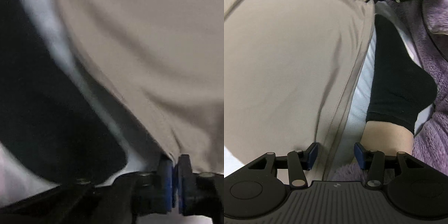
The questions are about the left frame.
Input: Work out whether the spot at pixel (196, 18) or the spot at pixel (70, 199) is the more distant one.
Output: Farther: the spot at pixel (196, 18)
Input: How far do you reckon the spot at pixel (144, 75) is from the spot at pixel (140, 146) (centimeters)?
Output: Around 4.3 cm.
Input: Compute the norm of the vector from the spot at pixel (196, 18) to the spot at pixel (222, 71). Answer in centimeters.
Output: Around 4.1 cm, point to point.
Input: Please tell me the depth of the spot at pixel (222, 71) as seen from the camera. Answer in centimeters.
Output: It's 17.1 cm away.
